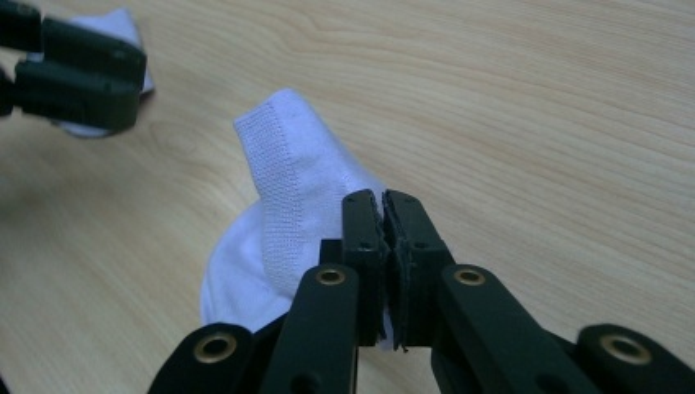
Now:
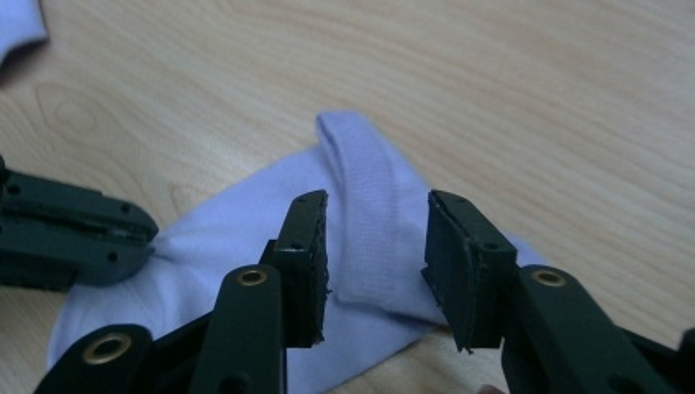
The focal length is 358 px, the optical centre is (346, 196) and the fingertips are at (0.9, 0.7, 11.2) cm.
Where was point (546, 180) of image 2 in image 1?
[567, 152]
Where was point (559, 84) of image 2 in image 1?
[571, 74]
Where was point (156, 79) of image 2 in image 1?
[237, 109]
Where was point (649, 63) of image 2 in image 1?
[653, 47]
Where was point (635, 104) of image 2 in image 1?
[642, 82]
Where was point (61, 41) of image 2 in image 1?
[163, 90]
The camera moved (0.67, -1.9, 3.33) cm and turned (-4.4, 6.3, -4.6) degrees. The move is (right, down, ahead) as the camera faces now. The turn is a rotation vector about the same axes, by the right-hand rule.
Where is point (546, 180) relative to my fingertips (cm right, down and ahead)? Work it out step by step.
Match in image 1: (567, 152)
Lens distortion: small
Corrected for the turn = (567, 152) rotated by (4.4, -6.3, 4.6) degrees = (521, 143)
Parallax in y = 143 - 180 = -37 px
Pixels from centre = 143 - 196 = -53 px
Depth = (focal length × move down - pixels from centre × move ahead) / parallax = (358 × (-1.9) - (-53) × 3.33) / (-37) = (-680.2 - (-176.49)) / (-37) = -503.71 / (-37) = 13.6 cm
Right of the camera = (x - centre x) × depth / focal length = (546 - 346) × 13.6 / 358 = 7.6 cm
Down from the camera = (y - centre y) × depth / focal length = (180 - 196) × 13.6 / 358 = -0.6 cm
Offset = (right, down, depth) - fingertips = (7.6, -0.6, 13.6) - (0.9, 0.7, 11.2) = (6.7, -1.3, 2.4) cm
Between the fingers? no
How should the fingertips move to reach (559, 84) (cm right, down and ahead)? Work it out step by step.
Match in image 1: (571, 74)
Lens distortion: small
Corrected for the turn = (571, 74) rotated by (4.4, -6.3, 4.6) degrees = (534, 68)
Parallax in x = 534 - 559 = -25 px
Pixels from centre = 534 - 346 = 188 px
Depth = (focal length × move right - pixels from centre × move ahead) / parallax = (358 × 0.67 - 188 × 3.33) / (-25) = (239.86 - 626.04) / (-25) = -386.18 / (-25) = 15.4 cm
Right of the camera ≈ 9.3 cm
Down from the camera ≈ -4.9 cm
Offset = (right, down, depth) - fingertips = (9.3, -4.9, 15.4) - (0.9, 0.7, 11.2) = (8.4, -5.6, 4.2) cm
Between the fingers? no
